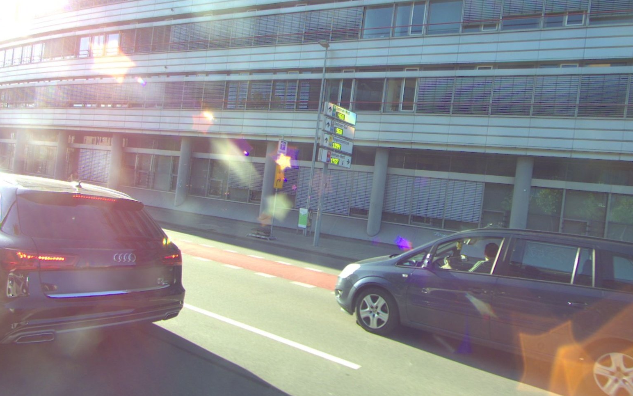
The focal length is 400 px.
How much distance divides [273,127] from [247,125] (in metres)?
1.57

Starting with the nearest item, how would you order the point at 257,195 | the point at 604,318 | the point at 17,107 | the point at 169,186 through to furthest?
the point at 604,318 < the point at 257,195 < the point at 169,186 < the point at 17,107

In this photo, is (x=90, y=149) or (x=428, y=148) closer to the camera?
(x=428, y=148)

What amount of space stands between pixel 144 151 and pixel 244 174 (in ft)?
25.9

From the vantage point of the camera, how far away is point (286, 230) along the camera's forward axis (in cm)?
2033

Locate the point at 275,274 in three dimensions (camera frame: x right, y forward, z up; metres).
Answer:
(-0.91, 9.03, -1.66)

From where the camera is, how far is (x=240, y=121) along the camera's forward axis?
21478 mm

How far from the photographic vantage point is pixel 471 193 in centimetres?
1736

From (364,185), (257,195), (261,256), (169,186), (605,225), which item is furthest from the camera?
(169,186)

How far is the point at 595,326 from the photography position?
4048mm

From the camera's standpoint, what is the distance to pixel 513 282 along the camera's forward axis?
178 inches

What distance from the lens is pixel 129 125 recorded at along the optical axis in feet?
83.0

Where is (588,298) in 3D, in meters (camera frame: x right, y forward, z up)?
(2.84, 4.13, -1.01)

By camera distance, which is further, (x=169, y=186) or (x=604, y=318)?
(x=169, y=186)

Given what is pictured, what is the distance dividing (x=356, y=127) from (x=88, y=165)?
2050 centimetres

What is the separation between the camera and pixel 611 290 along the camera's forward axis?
4103mm

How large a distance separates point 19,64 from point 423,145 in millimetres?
32287

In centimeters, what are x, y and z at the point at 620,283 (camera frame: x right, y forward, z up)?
(313, 407, -85)

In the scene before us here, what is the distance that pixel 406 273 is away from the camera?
5239mm

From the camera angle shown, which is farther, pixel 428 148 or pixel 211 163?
pixel 211 163

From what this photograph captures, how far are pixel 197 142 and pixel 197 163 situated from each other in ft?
4.18

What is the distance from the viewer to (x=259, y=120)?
2097 cm

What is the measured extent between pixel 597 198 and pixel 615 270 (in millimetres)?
13939
